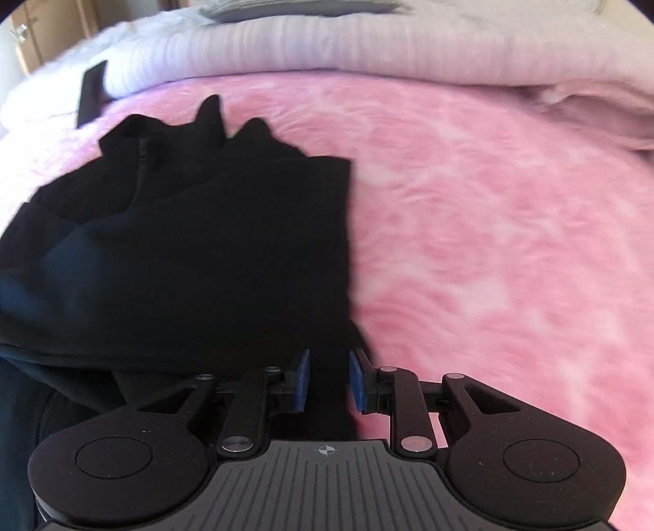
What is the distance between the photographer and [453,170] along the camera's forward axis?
0.23 meters

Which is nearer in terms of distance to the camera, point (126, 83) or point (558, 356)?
point (558, 356)

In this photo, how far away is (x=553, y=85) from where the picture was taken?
0.31 meters

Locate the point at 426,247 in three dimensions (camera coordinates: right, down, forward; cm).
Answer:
(6.3, -2.5, 19.1)

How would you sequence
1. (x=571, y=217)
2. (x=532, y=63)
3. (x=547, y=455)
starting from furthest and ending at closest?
(x=532, y=63) → (x=571, y=217) → (x=547, y=455)

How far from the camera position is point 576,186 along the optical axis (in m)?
0.23

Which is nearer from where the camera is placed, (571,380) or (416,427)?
(416,427)

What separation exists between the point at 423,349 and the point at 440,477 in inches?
4.67

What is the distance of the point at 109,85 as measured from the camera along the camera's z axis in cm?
39.4

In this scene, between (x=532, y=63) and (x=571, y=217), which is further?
(x=532, y=63)

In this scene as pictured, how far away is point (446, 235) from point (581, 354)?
0.13 metres

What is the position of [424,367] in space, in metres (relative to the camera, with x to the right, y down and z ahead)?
(0.051, 0.044, 0.156)

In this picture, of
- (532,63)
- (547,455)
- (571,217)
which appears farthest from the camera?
(532,63)

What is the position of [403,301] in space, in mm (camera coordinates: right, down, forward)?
(43, 9, 176)

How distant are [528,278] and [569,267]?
0.166ft

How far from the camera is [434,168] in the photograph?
22.8 cm

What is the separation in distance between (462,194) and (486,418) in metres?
0.20

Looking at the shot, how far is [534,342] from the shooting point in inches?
6.14

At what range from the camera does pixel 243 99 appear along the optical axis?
0.33 metres

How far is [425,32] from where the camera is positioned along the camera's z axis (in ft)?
0.96

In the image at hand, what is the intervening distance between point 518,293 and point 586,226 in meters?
0.14

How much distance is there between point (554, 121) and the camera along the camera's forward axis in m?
0.30
